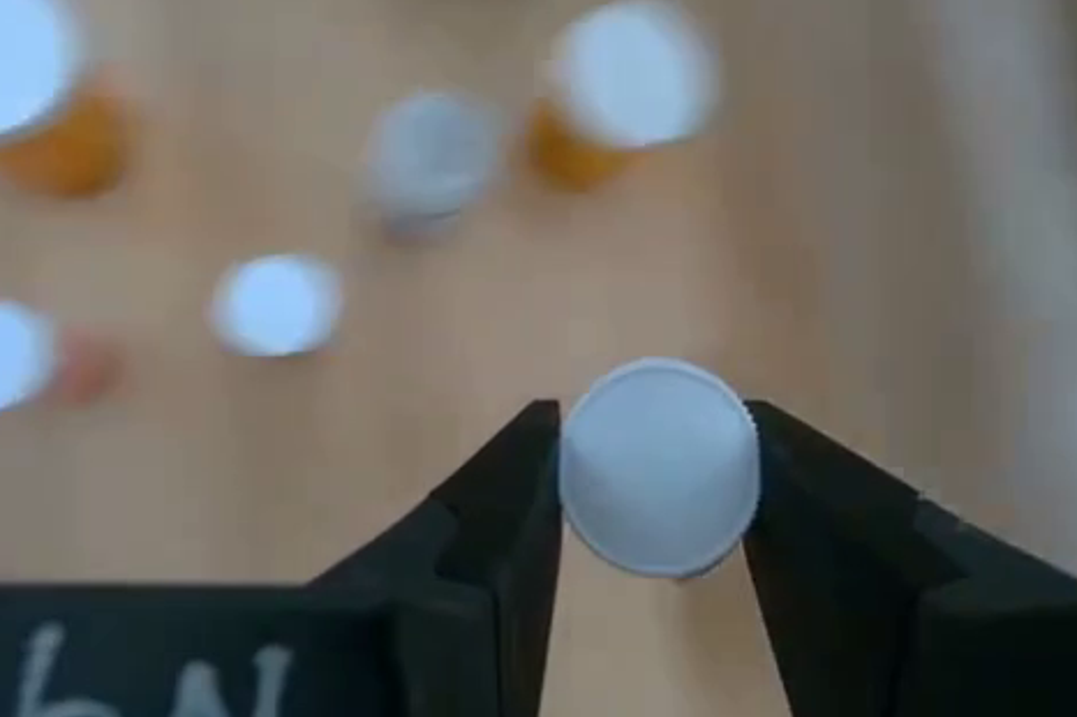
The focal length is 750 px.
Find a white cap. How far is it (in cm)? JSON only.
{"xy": [659, 452], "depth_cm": 9.4}
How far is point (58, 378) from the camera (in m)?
0.210
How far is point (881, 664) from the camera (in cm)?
6.2
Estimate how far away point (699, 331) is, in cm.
29.4
